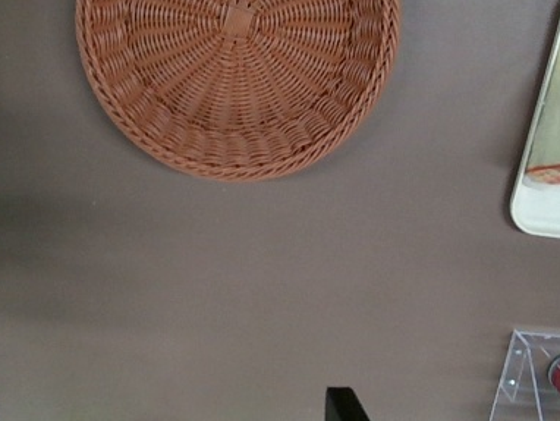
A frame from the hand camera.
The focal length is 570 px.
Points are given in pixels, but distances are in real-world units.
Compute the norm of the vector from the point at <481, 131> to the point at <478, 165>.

3.6 cm

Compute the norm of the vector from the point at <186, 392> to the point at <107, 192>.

26.0 cm

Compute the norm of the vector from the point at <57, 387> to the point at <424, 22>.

57.8 cm

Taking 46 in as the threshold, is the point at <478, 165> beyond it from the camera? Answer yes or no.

no

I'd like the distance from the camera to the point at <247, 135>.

56.8 cm

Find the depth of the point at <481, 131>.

60.4 cm

